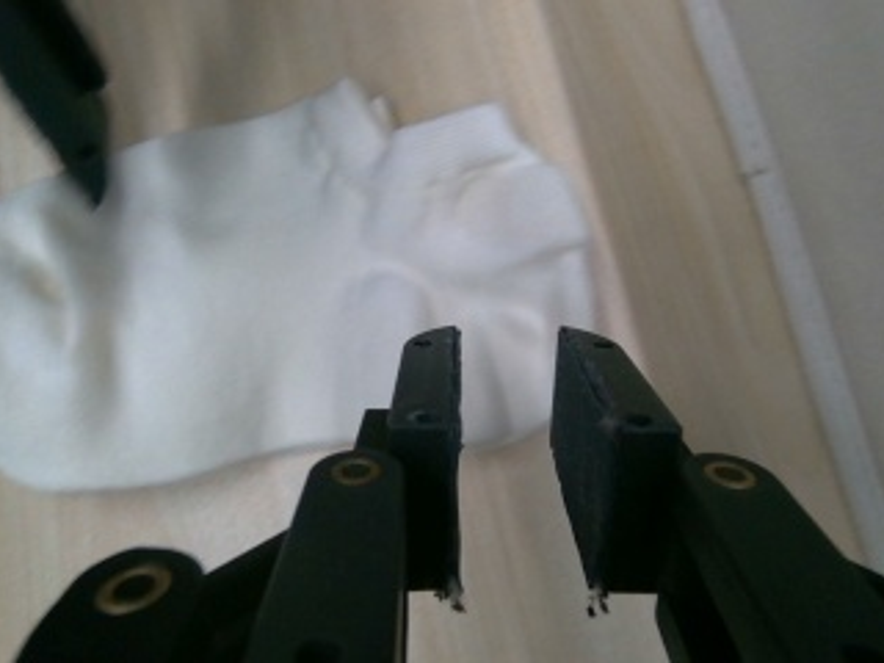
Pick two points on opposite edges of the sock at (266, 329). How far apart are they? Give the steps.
Real size: about 8.6 cm
Endpoints: (242, 123), (281, 452)
Size in pixels = sqrt((281 - 242)^2 + (452 - 123)^2) = 331 px
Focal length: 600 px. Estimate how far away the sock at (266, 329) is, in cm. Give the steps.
Depth = focal length * real size / size in pixels = 600 * 8.6 / 331 = 15.6 cm
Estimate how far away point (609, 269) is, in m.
0.153
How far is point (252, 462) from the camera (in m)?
0.146
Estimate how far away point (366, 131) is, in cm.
15.8
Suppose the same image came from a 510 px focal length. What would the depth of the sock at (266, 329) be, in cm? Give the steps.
Depth = focal length * real size / size in pixels = 510 * 8.6 / 331 = 13.3 cm
